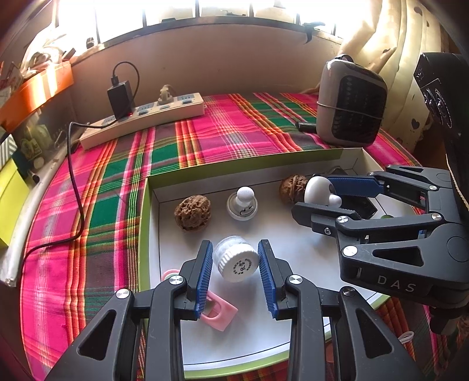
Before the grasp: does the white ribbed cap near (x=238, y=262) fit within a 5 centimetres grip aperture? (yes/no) Yes.
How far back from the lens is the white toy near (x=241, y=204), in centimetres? I'd say 13.8 centimetres.
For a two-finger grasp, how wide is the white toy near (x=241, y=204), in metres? Somewhere near 0.025 metres.
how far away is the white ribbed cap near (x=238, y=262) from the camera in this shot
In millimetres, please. Estimated at 103 millimetres.
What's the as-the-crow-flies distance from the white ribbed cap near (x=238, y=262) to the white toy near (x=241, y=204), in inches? Looks like 1.9 inches.
